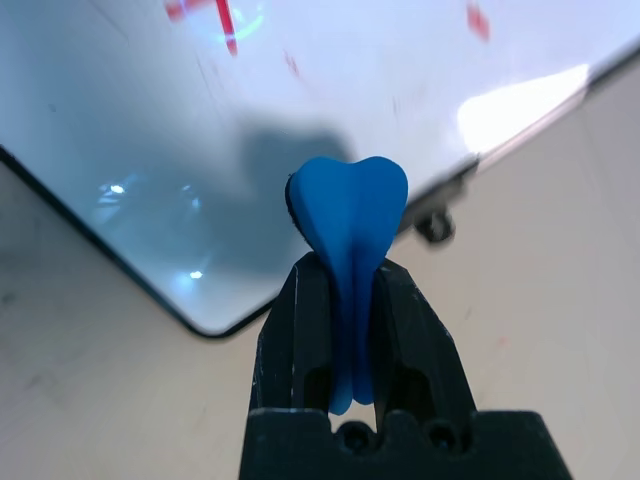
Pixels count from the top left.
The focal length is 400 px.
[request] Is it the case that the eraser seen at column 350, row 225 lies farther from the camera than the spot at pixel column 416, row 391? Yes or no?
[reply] Yes
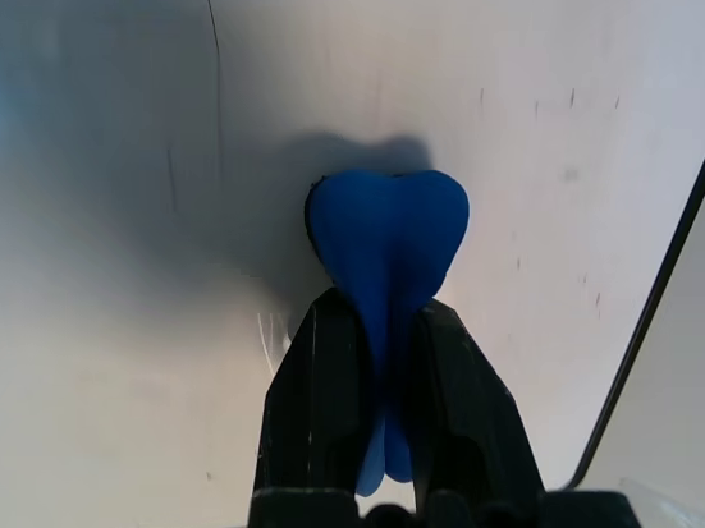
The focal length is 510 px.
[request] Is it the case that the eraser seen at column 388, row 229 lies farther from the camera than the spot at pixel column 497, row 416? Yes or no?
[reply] Yes
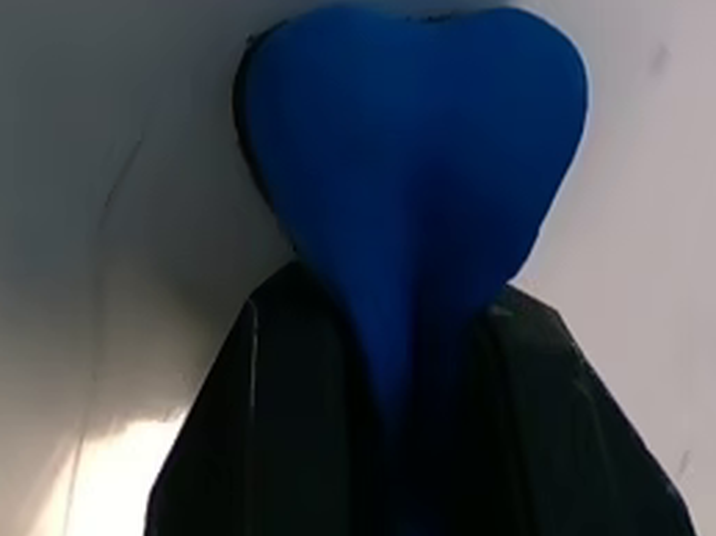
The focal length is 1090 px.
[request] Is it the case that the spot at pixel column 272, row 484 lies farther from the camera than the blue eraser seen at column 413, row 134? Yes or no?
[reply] No
